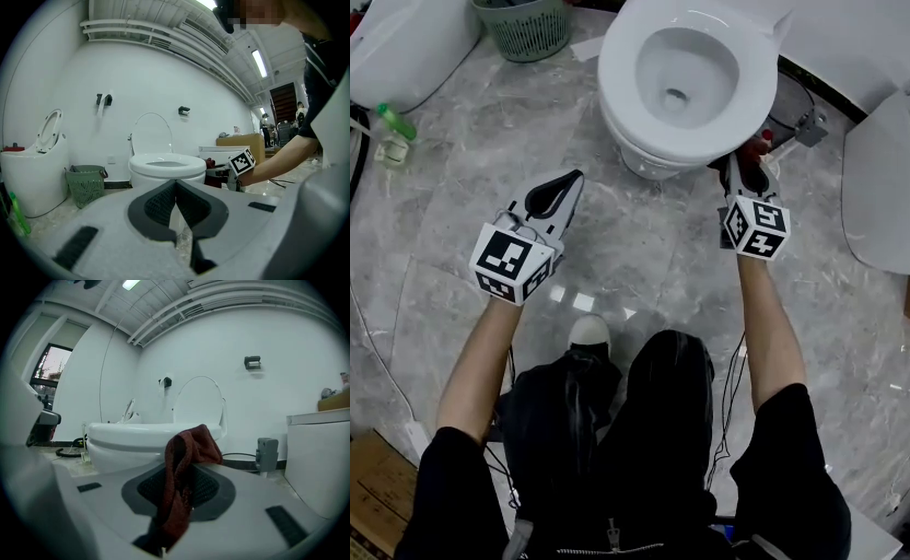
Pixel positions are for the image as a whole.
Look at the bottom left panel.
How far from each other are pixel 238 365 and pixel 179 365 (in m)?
0.803

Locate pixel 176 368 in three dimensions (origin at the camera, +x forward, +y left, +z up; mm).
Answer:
(1153, 2, 772)

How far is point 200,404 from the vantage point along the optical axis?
1.789 feet

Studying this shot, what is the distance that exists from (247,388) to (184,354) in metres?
1.009

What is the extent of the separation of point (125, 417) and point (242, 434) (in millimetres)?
1461

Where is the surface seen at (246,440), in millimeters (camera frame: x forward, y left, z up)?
(632, -660, -202)

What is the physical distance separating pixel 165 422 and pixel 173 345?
1.428 m

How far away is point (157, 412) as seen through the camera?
1.285 meters

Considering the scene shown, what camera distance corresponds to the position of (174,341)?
4.066 feet

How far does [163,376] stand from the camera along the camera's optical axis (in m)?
1.283

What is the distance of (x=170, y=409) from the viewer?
114.9 cm

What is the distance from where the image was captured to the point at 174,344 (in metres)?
1.221

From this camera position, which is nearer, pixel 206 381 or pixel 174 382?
pixel 206 381

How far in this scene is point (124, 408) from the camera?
1653 millimetres

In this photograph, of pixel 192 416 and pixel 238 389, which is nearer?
pixel 192 416

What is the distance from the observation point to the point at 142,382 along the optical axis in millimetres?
1640

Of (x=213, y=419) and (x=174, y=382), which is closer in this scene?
(x=213, y=419)

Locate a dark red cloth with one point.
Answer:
[183,472]
